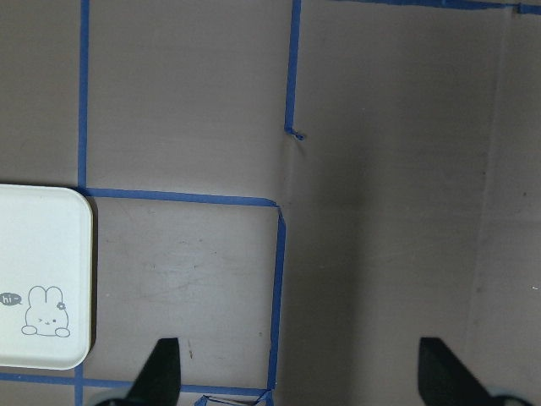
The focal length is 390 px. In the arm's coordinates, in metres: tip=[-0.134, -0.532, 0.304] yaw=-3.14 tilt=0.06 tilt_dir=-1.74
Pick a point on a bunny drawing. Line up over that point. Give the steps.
Bunny drawing: at (46, 316)
Going straight down, the gripper lands at: (282, 239)
Offset right in the image ≈ -0.293 m
Offset up in the image ≈ -0.091 m
Image right, in the arm's axes = (cos(yaw), sin(yaw)) = (cos(-3.14), sin(-3.14)) = (-1.000, -0.002)
Image up, in the arm's axes = (-sin(yaw), cos(yaw)) = (0.002, -1.000)
Move = offset right × image right + offset up × image up = -0.293 × (-1.000, -0.002) + (-0.091) × (0.002, -1.000) = (0.293, 0.092) m
New position = tip + move = (-0.134, -0.532) + (0.293, 0.092) = (0.159, -0.440) m
Distance to move = √(0.293² + 0.092²) = 0.307 m
Lined up already (within 0.02 m)? 0.307 ≥ 0.02, so no
